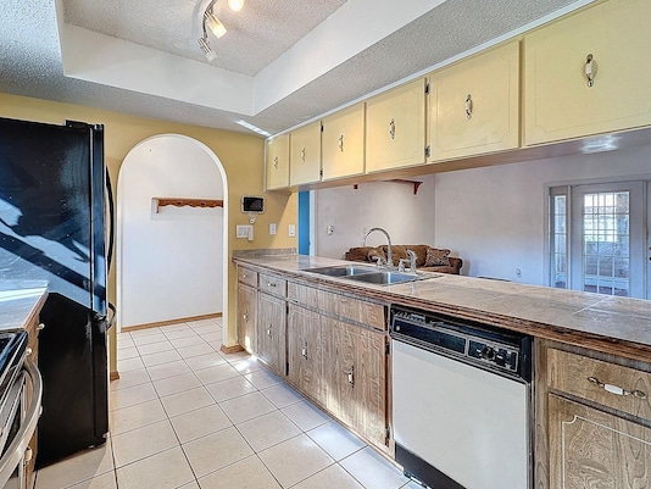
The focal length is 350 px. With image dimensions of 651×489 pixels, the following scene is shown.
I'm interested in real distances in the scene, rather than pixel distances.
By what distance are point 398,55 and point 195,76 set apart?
157cm

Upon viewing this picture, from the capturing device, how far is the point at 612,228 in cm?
492

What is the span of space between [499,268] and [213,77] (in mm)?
5724

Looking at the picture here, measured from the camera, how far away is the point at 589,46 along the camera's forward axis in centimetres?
135

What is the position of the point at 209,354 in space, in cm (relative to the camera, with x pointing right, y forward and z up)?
(-113, 340, -106)

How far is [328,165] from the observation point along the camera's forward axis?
274cm

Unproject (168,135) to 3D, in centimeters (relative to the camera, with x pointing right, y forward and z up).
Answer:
(-138, 304, 96)

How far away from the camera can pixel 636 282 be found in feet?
15.4

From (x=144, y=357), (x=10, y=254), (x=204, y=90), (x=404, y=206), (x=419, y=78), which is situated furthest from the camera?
(x=404, y=206)

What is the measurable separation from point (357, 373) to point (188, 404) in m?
1.30

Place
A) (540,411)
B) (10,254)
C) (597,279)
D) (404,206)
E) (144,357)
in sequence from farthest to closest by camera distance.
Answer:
(404,206), (597,279), (144,357), (10,254), (540,411)

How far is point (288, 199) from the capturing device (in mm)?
3786

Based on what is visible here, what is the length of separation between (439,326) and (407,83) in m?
1.44

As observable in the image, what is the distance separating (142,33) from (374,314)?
2.26 meters

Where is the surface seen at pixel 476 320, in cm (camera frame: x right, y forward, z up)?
(59, 137, -29)

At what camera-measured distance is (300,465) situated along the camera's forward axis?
1842mm

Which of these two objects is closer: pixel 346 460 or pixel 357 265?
pixel 346 460

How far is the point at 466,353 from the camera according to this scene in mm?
1408

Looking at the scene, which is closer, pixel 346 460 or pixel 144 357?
pixel 346 460

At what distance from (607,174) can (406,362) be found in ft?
16.6

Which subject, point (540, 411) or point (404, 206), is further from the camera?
point (404, 206)

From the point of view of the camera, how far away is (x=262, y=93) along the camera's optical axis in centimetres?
268

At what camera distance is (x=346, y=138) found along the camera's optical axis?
2.56m
